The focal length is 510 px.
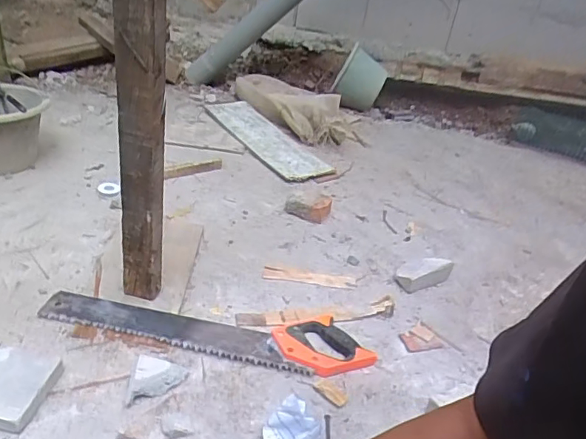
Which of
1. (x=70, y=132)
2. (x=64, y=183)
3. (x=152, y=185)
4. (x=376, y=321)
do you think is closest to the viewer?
(x=152, y=185)

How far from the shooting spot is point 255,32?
2.147 metres

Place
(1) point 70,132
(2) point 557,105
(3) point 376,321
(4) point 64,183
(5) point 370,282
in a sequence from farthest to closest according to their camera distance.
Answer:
1. (2) point 557,105
2. (1) point 70,132
3. (4) point 64,183
4. (5) point 370,282
5. (3) point 376,321

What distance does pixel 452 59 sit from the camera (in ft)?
6.628

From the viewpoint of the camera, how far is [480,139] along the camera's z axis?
190.4cm

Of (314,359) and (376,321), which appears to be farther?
(376,321)

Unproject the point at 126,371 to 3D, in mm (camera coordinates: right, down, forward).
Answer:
(-257, 235, 782)

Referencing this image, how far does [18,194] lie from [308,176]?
28.09 inches

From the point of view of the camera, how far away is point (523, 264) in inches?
47.36

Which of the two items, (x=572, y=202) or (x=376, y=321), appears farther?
(x=572, y=202)

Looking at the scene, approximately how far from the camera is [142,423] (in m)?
0.704

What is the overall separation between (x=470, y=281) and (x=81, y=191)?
2.933 feet

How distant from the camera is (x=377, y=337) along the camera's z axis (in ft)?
3.019

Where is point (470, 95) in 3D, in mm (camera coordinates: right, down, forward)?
(694, -487, 2064)

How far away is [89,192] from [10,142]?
0.221 metres

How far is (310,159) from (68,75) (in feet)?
3.113

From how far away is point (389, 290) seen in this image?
103.2 cm

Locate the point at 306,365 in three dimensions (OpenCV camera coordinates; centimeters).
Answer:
(2.1, 23.2, 81.9)

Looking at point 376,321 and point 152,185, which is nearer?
point 152,185

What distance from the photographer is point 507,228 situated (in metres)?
1.324

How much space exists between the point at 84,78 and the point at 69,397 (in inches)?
54.78

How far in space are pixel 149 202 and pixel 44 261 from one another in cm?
32.1

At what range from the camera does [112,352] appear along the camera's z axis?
0.801m
